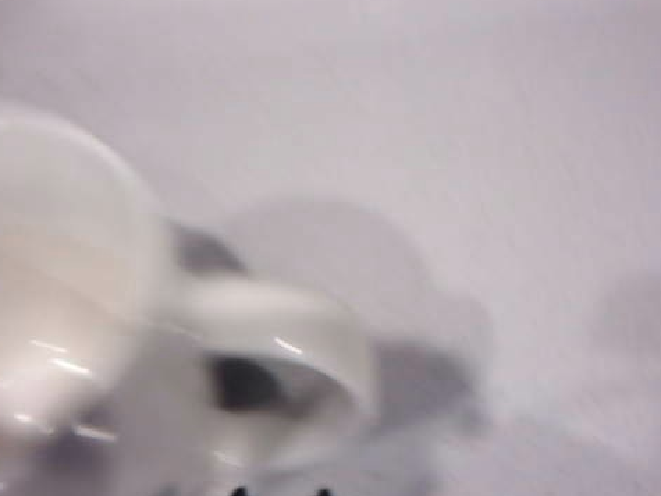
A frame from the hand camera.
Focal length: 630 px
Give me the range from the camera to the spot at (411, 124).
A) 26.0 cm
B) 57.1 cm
A
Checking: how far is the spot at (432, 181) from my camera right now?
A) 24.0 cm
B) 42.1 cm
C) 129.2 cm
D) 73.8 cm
A
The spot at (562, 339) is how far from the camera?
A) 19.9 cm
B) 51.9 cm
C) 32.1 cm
A
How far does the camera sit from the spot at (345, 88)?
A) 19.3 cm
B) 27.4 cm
B
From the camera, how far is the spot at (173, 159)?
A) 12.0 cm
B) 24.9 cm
B
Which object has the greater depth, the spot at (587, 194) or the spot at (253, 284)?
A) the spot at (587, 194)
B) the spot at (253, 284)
A
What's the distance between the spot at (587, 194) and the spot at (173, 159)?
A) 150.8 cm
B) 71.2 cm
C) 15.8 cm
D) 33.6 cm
C
